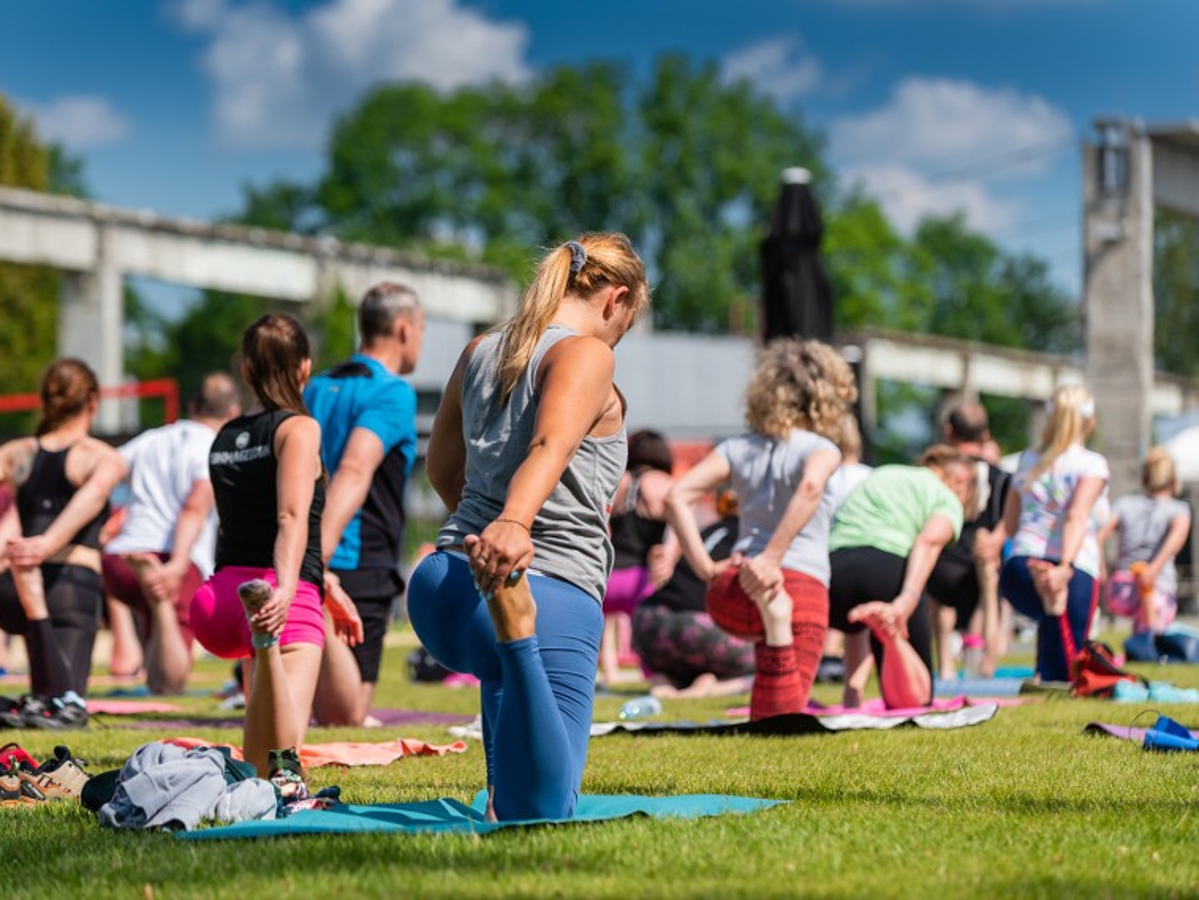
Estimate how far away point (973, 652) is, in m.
14.750
